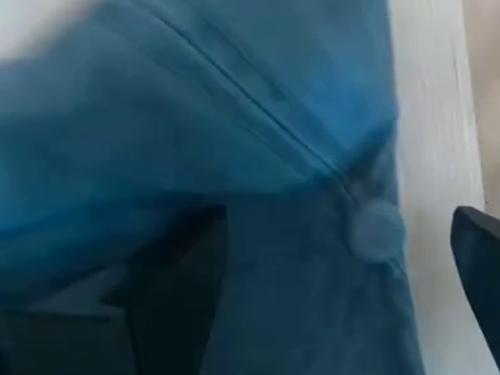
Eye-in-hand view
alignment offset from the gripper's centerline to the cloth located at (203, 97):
left: 0.04 m, then up: 0.03 m
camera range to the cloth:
0.11 m
